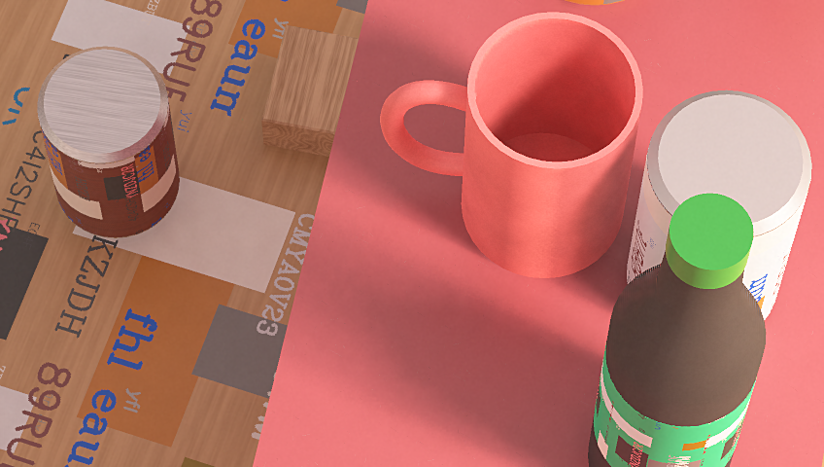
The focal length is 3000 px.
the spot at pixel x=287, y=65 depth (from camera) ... 1.8 m
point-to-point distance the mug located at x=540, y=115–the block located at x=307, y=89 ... 0.5 m
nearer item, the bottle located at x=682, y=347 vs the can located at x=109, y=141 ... the bottle
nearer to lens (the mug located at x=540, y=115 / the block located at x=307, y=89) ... the mug
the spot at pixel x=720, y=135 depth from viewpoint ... 1.2 m
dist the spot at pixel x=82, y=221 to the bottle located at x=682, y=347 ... 0.7 m
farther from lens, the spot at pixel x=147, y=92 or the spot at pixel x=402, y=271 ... the spot at pixel x=147, y=92
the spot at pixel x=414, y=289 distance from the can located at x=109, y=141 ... 0.4 m
